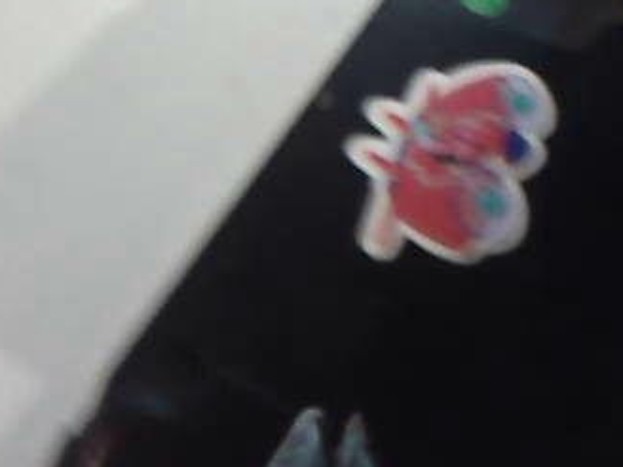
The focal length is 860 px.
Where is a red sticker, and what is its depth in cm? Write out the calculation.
Position in the image: (454, 160)
Opposite edges: (354, 163), (544, 163)
Apparent size = 544 - 354 = 190 px
Physical size ≈ 3.5 cm
Depth = focal length * physical size / apparent size = 860 * 3.5 / 190 = 15.8 cm
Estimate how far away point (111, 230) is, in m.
0.15
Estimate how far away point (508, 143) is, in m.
0.16
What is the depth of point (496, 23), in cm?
17.2
